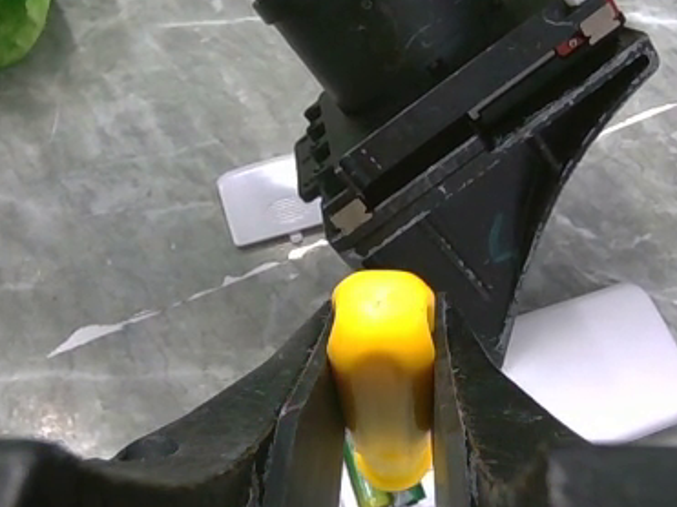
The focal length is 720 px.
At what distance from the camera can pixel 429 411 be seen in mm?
128

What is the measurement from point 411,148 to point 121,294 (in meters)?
0.150

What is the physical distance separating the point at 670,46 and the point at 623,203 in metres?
0.103

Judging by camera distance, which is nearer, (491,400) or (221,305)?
(491,400)

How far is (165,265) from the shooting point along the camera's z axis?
290 millimetres

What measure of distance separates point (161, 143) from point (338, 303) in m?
0.222

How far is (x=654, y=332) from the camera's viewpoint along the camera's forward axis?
0.260 metres

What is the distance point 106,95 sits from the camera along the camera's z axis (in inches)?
13.01

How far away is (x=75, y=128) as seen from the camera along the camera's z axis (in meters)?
0.322

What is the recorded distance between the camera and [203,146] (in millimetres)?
317

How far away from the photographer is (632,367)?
0.837 feet

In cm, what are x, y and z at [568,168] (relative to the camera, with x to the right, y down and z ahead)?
(6.4, -2.4, 19.5)

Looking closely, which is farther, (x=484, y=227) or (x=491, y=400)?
(x=484, y=227)

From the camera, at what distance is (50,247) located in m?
0.294

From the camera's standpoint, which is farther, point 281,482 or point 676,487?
point 281,482

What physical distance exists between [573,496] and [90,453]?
245mm

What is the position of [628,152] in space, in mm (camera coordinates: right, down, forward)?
(132, -46, 313)

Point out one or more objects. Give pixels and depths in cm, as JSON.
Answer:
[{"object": "yellow-handled screwdriver", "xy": [382, 363], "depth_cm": 11.3}]
